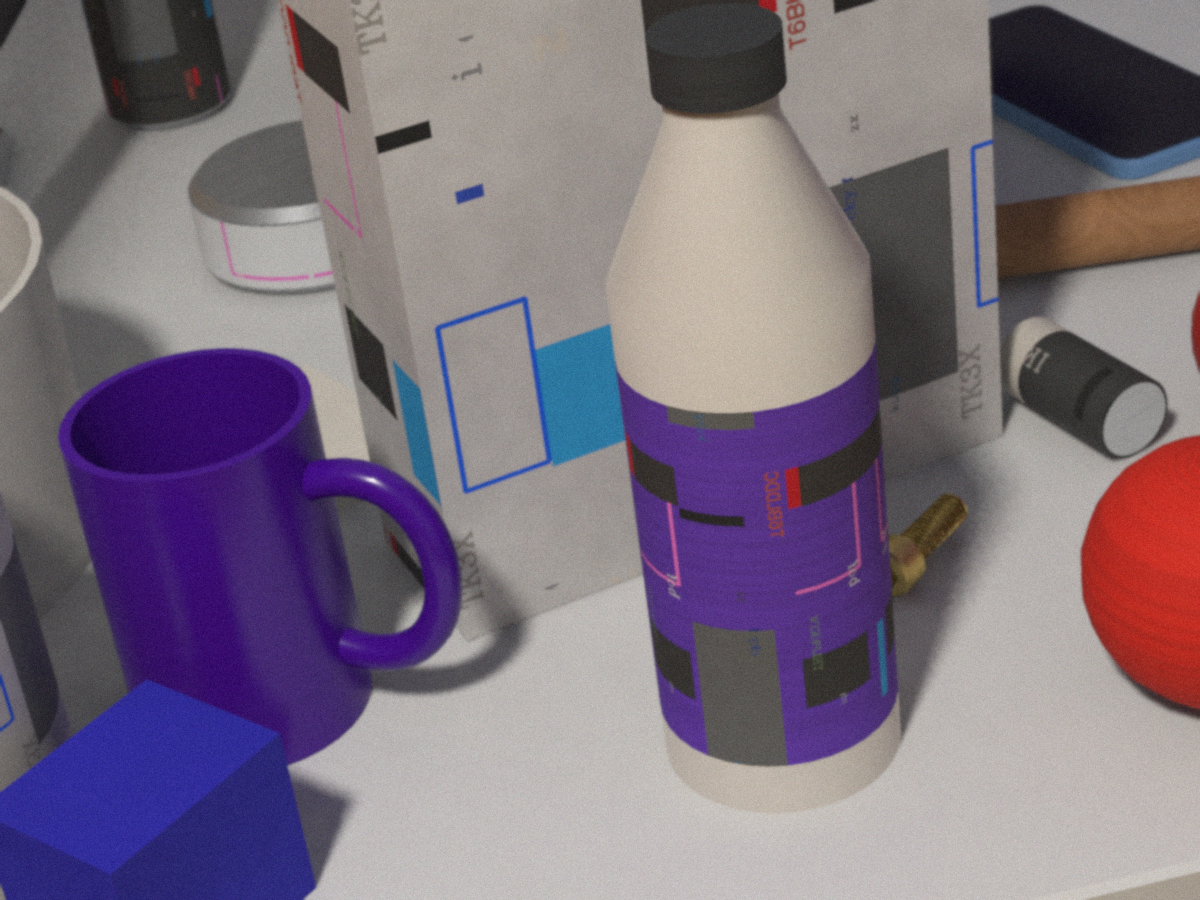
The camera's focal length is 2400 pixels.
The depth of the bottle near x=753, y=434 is 21.2 inches.
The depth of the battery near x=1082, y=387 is 27.9 inches.
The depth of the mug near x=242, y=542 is 23.6 inches.
